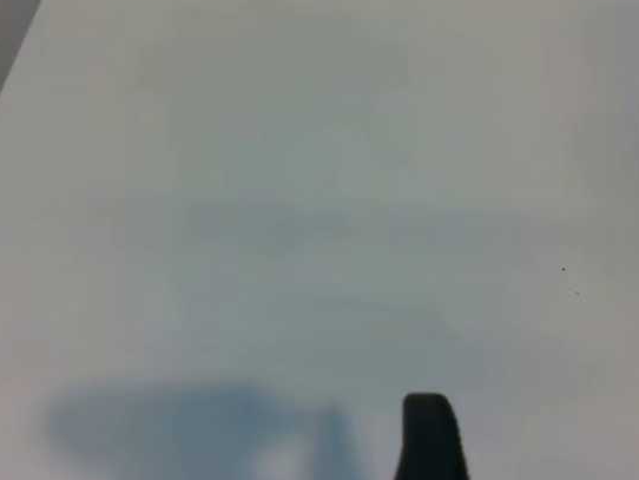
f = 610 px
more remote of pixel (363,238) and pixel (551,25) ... pixel (551,25)
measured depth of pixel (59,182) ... 31.2 centimetres
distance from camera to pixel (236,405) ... 25.4 centimetres
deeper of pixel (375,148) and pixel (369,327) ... pixel (375,148)
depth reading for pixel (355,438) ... 24.7 centimetres
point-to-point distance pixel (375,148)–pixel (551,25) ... 15.1 centimetres
